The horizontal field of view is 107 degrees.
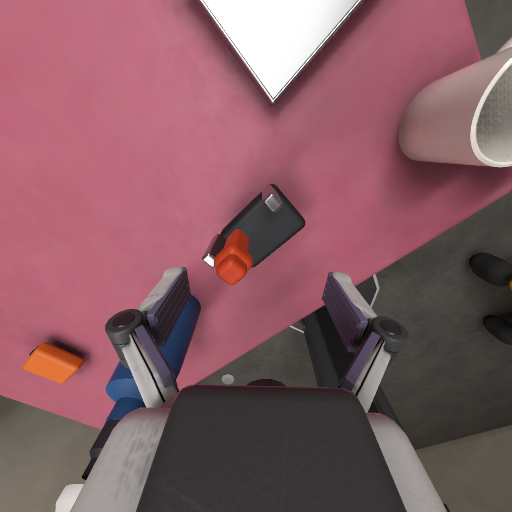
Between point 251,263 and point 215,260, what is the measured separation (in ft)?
0.08

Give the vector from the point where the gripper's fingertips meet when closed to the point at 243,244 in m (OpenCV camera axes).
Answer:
(-0.010, -0.028, 0.007)

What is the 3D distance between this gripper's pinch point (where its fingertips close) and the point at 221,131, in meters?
0.20

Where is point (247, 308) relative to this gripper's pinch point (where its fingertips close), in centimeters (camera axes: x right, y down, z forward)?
(-1.8, 8.4, 23.5)

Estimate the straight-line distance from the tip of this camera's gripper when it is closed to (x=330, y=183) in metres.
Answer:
0.20

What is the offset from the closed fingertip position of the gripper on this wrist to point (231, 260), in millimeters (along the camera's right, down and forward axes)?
(-16, -17, -22)

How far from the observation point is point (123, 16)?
0.616 feet

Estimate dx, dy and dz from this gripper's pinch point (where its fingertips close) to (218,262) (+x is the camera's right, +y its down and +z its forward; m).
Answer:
(-0.025, -0.015, -0.012)

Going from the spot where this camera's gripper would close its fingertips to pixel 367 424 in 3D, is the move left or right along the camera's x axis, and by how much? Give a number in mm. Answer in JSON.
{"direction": "right", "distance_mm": 16}

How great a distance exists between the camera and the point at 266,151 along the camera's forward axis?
0.24 m

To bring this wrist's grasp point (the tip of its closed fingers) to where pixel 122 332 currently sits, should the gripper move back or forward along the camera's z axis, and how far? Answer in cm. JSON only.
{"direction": "back", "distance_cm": 5.5}

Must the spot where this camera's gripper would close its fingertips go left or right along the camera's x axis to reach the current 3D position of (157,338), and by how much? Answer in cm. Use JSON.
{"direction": "left", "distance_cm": 5.2}

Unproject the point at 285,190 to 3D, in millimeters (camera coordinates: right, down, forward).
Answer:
(41, -92, 265)

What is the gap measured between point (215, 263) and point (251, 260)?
0.02 m

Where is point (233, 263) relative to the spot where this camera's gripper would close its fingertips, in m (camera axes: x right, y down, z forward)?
(-0.014, -0.015, -0.022)

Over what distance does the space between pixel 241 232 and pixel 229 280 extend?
0.05 metres

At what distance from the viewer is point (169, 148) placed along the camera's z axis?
0.24 metres

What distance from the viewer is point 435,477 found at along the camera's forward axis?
2.34m

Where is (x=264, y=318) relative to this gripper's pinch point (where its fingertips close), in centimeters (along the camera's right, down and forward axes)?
(1.6, 10.7, 24.8)

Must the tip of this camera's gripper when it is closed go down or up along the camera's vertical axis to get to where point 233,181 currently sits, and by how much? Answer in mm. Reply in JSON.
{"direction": "up", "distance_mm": 122}
